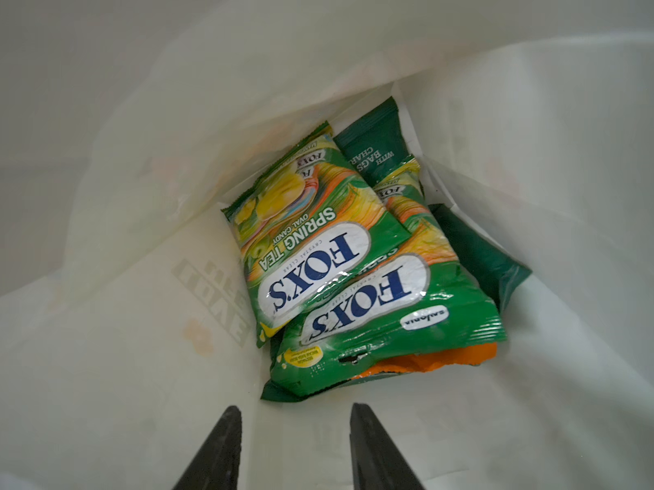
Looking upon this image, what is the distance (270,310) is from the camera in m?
0.202

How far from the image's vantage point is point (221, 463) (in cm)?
6.1

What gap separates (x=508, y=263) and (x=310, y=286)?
12.2cm

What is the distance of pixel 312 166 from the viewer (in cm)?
23.1

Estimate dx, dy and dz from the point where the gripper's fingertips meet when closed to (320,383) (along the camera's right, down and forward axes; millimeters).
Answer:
(7, 27, 83)

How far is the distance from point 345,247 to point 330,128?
0.123 m

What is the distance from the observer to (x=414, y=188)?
0.224 meters

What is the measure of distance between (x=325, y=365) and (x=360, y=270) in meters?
0.060

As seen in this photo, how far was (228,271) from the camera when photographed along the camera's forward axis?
0.223 meters

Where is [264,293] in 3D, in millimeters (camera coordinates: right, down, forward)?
(-50, 36, 208)

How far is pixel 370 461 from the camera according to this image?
66 mm

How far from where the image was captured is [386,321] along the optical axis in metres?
0.160

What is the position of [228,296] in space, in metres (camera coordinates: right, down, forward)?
(-0.079, 0.039, 0.208)

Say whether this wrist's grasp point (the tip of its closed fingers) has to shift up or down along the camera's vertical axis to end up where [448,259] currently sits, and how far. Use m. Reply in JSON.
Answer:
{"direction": "up", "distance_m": 0.048}

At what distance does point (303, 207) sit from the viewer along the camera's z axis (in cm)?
21.5

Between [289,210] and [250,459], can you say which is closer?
[250,459]

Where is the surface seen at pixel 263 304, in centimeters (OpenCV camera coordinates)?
(-5.1, 4.4, 20.7)

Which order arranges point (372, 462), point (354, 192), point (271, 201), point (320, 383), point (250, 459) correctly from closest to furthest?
point (372, 462) → point (250, 459) → point (320, 383) → point (354, 192) → point (271, 201)

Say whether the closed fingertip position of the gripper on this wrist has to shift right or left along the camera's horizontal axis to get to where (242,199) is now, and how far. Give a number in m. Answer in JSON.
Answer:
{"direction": "left", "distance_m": 0.071}

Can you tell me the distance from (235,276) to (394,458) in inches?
7.47

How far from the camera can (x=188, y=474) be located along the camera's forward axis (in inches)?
2.22

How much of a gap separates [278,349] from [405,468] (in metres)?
0.152

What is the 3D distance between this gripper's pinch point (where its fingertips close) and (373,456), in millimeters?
35

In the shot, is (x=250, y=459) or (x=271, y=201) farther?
(x=271, y=201)

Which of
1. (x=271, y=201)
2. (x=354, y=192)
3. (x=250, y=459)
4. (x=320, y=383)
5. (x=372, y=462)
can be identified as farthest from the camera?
(x=271, y=201)

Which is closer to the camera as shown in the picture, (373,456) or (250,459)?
(373,456)

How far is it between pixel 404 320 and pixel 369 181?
0.142m
